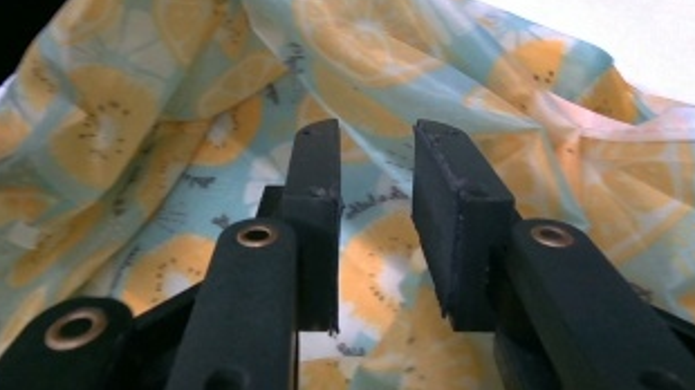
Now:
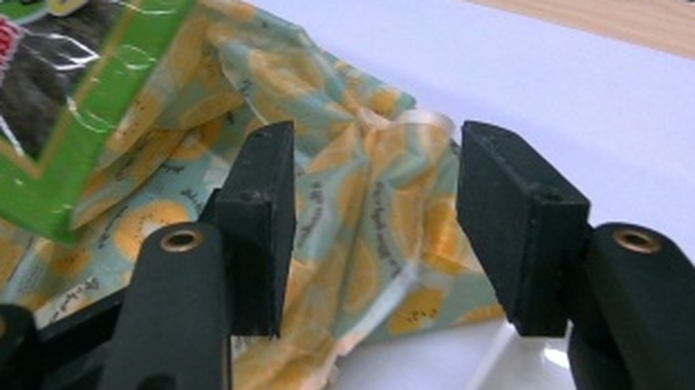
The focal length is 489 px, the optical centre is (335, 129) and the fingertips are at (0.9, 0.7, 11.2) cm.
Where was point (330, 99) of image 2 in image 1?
[472, 82]
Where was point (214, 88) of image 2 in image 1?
[240, 53]
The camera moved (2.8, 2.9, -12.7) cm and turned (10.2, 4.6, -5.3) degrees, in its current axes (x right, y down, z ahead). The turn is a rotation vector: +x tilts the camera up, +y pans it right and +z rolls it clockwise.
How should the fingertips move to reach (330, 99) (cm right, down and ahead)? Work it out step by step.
Same point in image 1: (472, 82)
Lens distortion: small
With the camera's turn undone = (472, 82) rotated by (-10.2, -4.6, 5.3) degrees = (430, 180)
Parallax in x = 430 - 330 = 100 px
Pixels from centre = 430 - 335 = 95 px
Depth = (focal length × move right - pixels from centre × move ahead) / parallax = (489 × 2.8 - 95 × (-12.7)) / 100 = (1369.2 - (-1206.5)) / 100 = 2575.7 / 100 = 25.8 cm
Right of the camera = (x - centre x) × depth / focal length = (330 - 335) × 25.8 / 489 = -0.3 cm
Down from the camera = (y - centre y) × depth / focal length = (99 - 129) × 25.8 / 489 = -1.6 cm
From the fingertips = (right, down, depth) - fingertips = (-0.3, -1.6, 25.8) - (0.9, 0.7, 11.2) = (-1.2, -2.3, 14.6) cm
Between the fingers? no
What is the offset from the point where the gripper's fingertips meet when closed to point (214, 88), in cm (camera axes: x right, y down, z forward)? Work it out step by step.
Same point in image 1: (240, 53)
Lens distortion: small
With the camera's turn undone = (240, 53) rotated by (-10.2, -4.6, 5.3) degrees = (204, 130)
Parallax in y = 130 - 88 = 42 px
Pixels from centre = 130 - 129 = 1 px
Depth = (focal length × move down - pixels from centre × move ahead) / parallax = (489 × 2.9 - 1 × (-12.7)) / 42 = (1418.1 - (-12.7)) / 42 = 1430.8 / 42 = 34.1 cm
Right of the camera = (x - centre x) × depth / focal length = (214 - 335) × 34.1 / 489 = -8.4 cm
Down from the camera = (y - centre y) × depth / focal length = (88 - 129) × 34.1 / 489 = -2.9 cm
From the fingertips = (right, down, depth) - fingertips = (-8.4, -2.9, 34.1) - (0.9, 0.7, 11.2) = (-9.3, -3.6, 22.9) cm
Between the fingers? no
